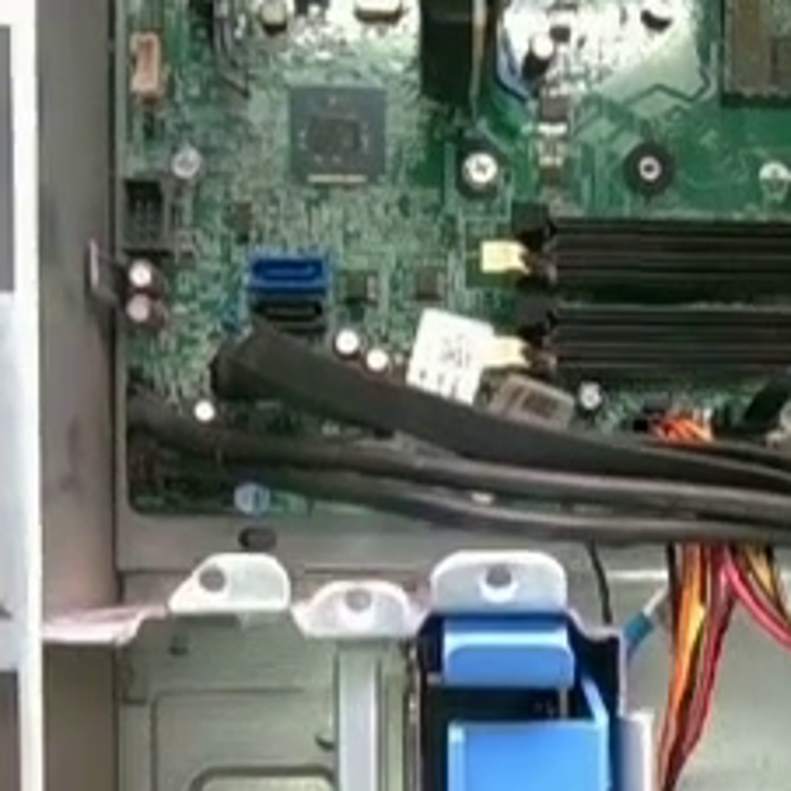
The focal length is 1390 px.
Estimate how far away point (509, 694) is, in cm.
18.2
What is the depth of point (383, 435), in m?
0.254
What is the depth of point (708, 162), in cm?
32.2
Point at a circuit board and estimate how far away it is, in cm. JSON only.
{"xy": [285, 127], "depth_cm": 31.4}
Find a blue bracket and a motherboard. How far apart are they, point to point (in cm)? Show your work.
Blue bracket: pixel (523, 775), depth ~ 18.0 cm
Motherboard: pixel (533, 40), depth ~ 31.1 cm
Offset across the image ~ 14.8 cm
Depth offset = 31.1 - 18.0 = 13.1 cm
Total distance = sqrt(offset across the image**2 + depth offset**2) = sqrt(14.8**2 + 13.1**2) = 19.8 cm
